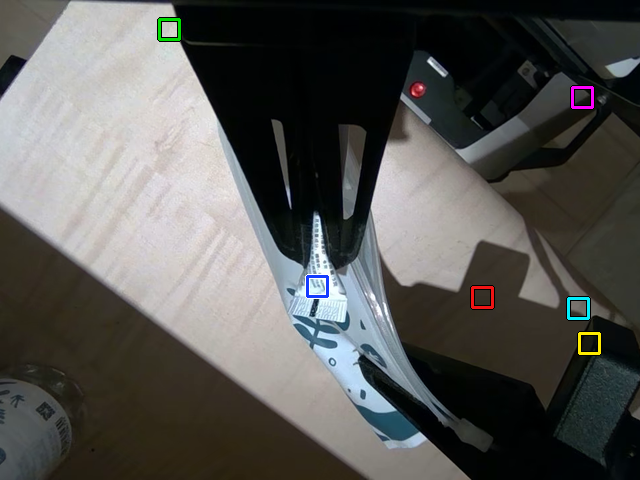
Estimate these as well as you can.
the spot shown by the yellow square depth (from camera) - 135mm
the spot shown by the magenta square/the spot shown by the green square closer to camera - The spot shown by the green square
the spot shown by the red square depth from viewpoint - 277mm
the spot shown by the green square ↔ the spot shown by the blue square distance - 203mm
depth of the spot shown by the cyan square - 278mm
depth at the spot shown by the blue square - 119mm
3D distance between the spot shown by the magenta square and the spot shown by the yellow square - 757mm
